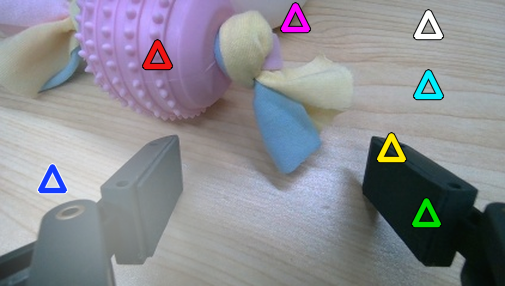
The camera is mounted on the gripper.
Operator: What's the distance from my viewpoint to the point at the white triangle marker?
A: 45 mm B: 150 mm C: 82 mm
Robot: B
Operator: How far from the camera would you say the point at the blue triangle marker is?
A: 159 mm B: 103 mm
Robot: B
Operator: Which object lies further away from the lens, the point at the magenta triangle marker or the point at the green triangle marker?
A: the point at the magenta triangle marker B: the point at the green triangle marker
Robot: A
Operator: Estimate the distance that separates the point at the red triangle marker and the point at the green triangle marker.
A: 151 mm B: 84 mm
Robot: B
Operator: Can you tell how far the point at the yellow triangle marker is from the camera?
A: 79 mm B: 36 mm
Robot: A
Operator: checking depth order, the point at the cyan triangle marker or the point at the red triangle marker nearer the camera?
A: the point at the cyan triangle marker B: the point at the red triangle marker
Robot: B
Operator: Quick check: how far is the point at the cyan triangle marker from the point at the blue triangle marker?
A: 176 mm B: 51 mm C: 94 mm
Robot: A
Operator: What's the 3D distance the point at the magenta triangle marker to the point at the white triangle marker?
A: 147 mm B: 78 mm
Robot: B
